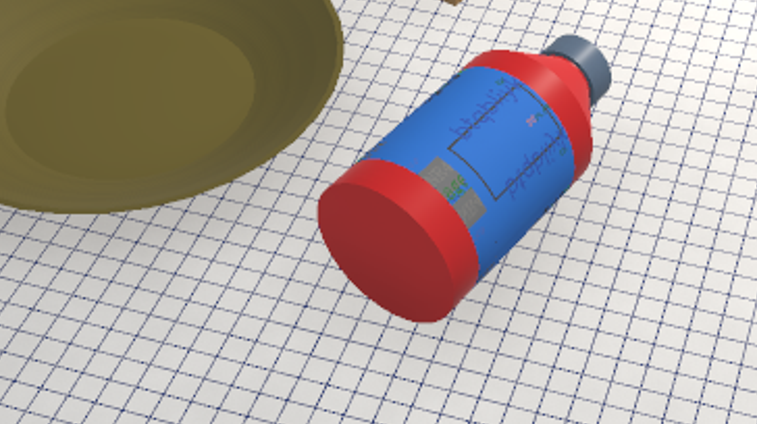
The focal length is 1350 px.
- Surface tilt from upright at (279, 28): 58 degrees
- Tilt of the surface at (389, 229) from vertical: 0 degrees
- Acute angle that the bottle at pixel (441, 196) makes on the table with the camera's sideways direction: 51 degrees
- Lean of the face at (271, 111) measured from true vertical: 63 degrees
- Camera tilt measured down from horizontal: 45 degrees
